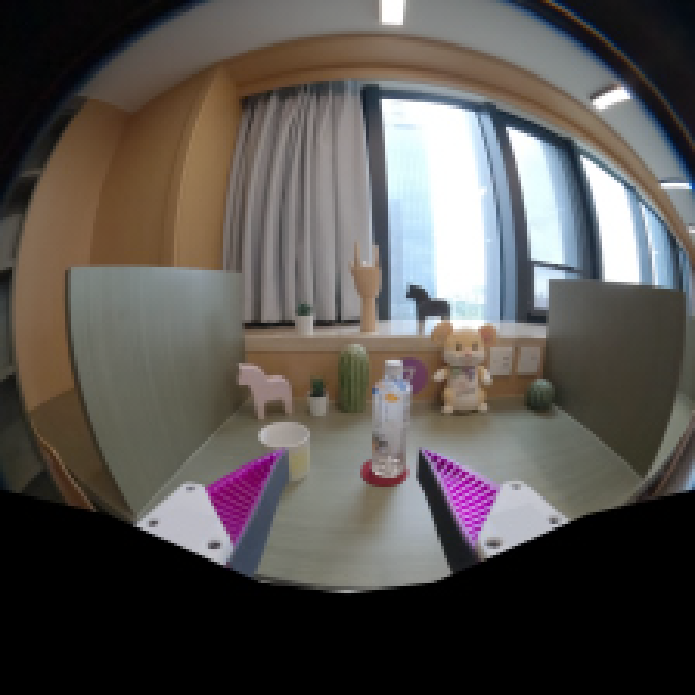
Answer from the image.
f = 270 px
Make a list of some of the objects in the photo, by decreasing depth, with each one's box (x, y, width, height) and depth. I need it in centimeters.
- gray curtain: [223, 81, 149, 242], 97.6 cm
- wooden hand model: [351, 242, 31, 90], 83.2 cm
- black horse figurine: [406, 285, 44, 35], 80.9 cm
- small potted plant: [295, 301, 18, 34], 79.7 cm
- purple round object: [403, 357, 25, 37], 79.3 cm
- small potted plant: [307, 375, 22, 41], 71.8 cm
- green cactus decoration: [338, 344, 31, 69], 71.1 cm
- mouse plush toy: [431, 320, 65, 93], 69.3 cm
- pink horse figurine: [239, 363, 53, 56], 68.4 cm
- round green cactus: [527, 379, 28, 31], 64.0 cm
- white mug: [258, 422, 52, 59], 50.3 cm
- red round coaster: [360, 459, 50, 28], 47.1 cm
- clear plastic bottle: [372, 360, 41, 118], 41.8 cm

